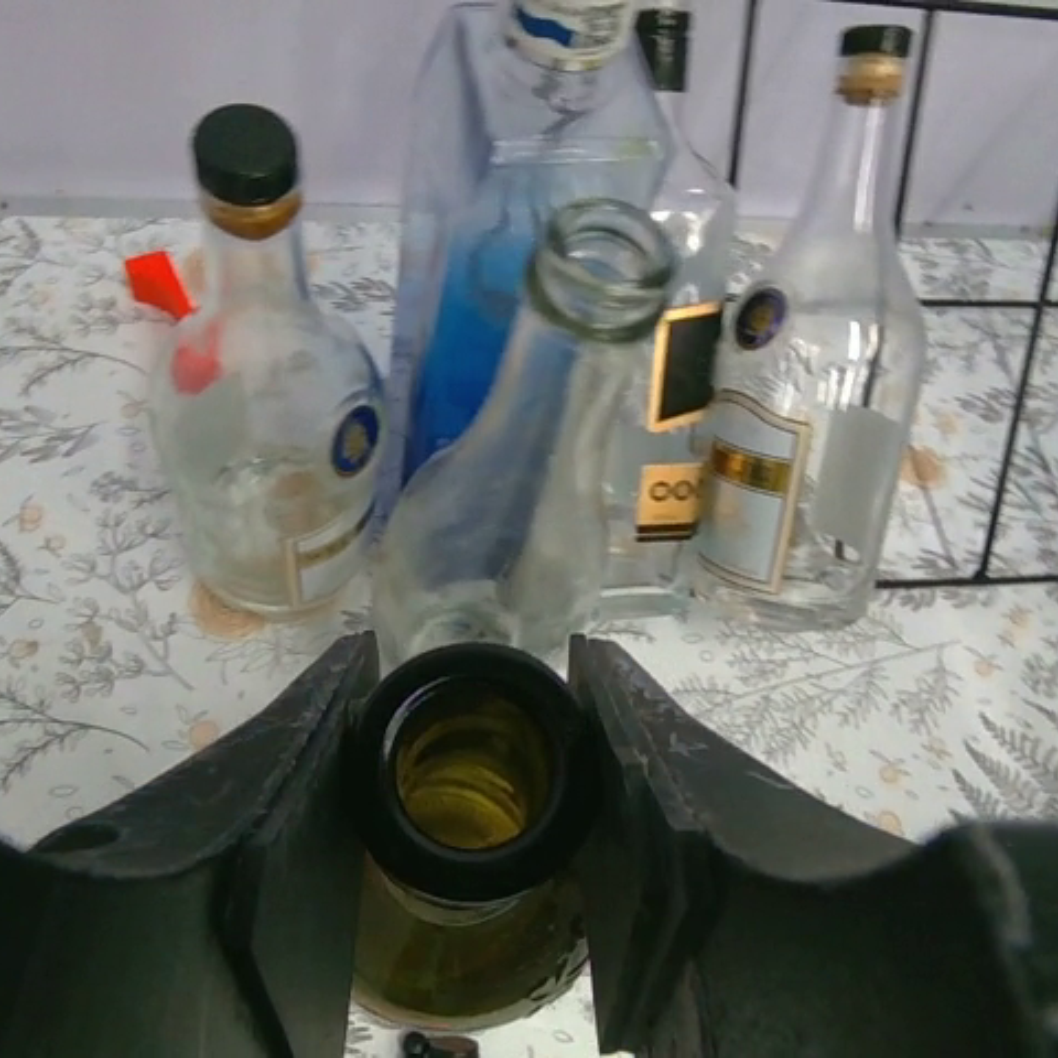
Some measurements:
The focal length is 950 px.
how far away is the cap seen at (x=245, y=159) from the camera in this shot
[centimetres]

24.9

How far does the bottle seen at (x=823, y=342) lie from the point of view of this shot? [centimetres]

39.9

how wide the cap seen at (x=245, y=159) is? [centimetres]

2.6

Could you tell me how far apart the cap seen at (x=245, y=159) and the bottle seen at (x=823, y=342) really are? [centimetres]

25.4

